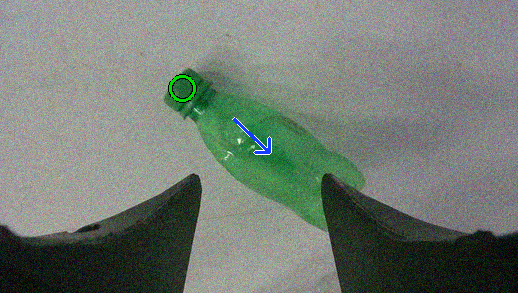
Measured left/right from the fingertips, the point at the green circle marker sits 0.050 m to the left.
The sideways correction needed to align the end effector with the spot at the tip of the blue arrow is 0.006 m to the right.
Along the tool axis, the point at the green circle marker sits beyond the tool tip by 0.054 m.
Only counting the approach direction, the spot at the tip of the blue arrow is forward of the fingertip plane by 0.028 m.
